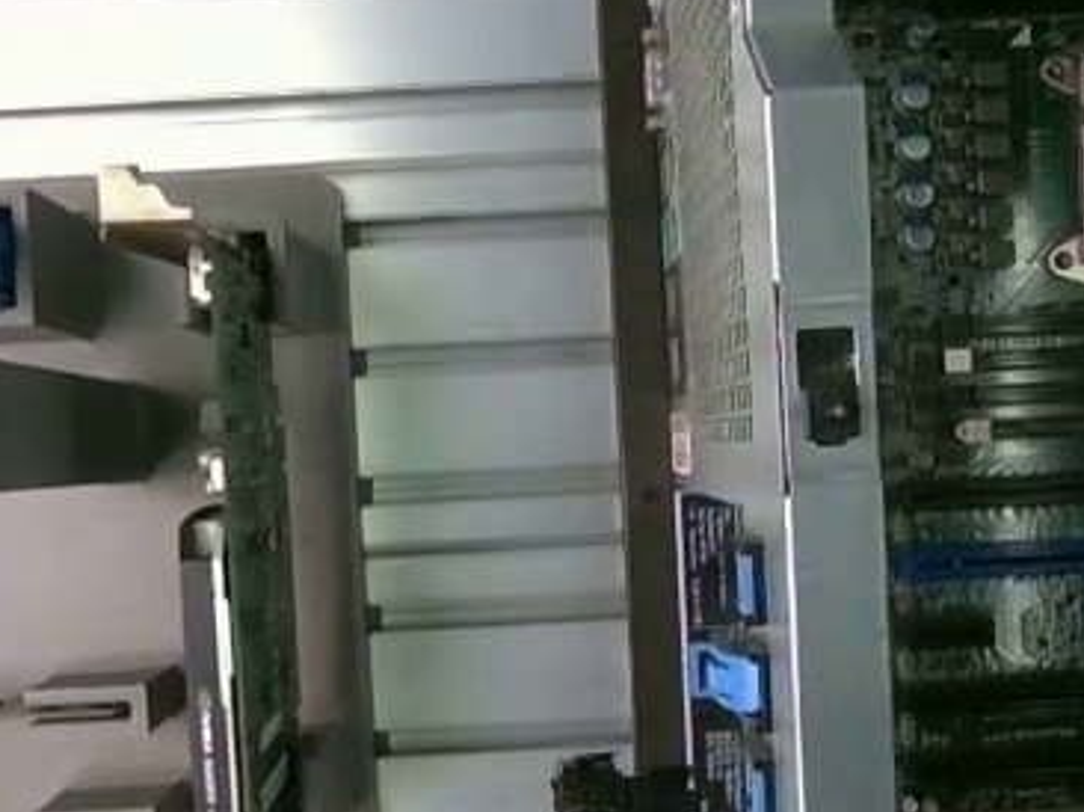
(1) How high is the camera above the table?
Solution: 36.1 centimeters
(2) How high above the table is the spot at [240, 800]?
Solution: 7.8 centimeters
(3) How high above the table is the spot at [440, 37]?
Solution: 0.0 centimeters
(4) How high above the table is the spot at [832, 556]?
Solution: 16.5 centimeters
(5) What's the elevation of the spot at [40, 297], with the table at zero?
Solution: 4.0 centimeters
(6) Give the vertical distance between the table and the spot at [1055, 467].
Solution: 1.6 centimeters
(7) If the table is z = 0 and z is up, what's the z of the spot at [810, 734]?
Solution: 16.5 centimeters
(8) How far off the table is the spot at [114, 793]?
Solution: 1.7 centimeters
